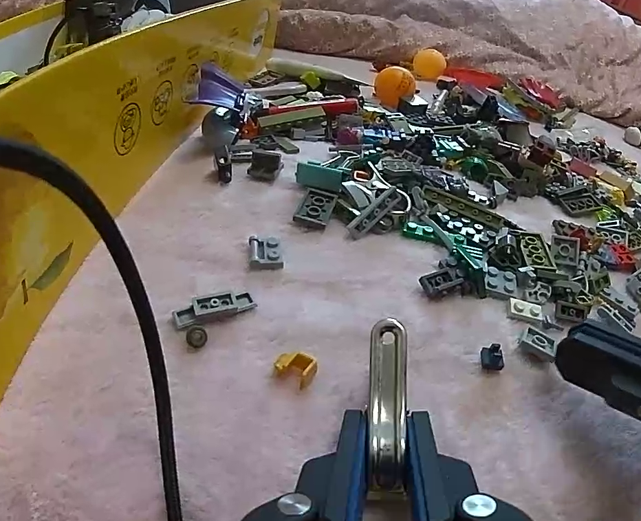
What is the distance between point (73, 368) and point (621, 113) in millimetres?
659

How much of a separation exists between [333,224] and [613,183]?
0.25m

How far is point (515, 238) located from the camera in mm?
191

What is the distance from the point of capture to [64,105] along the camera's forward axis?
129mm

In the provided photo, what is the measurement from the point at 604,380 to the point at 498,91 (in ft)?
1.42

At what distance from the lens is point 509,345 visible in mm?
150

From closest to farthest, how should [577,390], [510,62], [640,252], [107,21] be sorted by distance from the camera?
[577,390] → [107,21] → [640,252] → [510,62]

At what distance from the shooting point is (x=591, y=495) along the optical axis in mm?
101

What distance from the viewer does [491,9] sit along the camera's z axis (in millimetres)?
491

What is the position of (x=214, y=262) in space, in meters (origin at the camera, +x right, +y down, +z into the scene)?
(-0.044, 0.000, 0.173)

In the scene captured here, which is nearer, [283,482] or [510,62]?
[283,482]

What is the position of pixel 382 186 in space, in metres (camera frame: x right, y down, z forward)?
(0.031, -0.038, 0.214)

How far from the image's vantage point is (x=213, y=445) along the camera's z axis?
11.4 cm

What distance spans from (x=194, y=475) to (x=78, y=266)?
0.11 meters

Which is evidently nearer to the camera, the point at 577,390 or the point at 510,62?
the point at 577,390

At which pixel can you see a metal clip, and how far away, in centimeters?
(387, 385), 11.3 centimeters

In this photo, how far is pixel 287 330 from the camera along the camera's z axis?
14.8 cm

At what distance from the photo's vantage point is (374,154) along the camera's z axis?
0.26 metres
